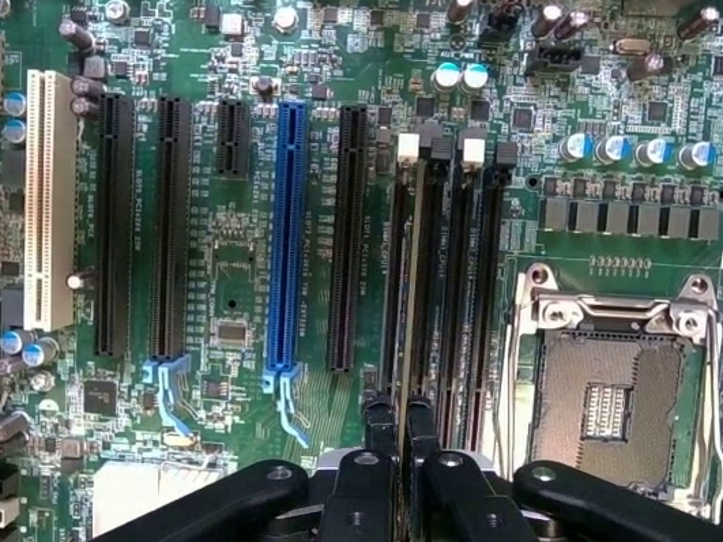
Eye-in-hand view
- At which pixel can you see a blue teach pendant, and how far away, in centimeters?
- There isn't a blue teach pendant in this view.
- In this picture, how far from the camera is the spot at (55, 149)?
- Depth: 17.2 centimetres.
- Find a socket. Give the pixel, then the depth in centimeters.
- (614, 403), 19.0 centimetres
- Along the viewing direction, how far away is the ram?
- About 18.7 centimetres.
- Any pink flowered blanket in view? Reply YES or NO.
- NO
- Depth to the board @ (233, 274), please.
- Its depth is about 18.9 centimetres.
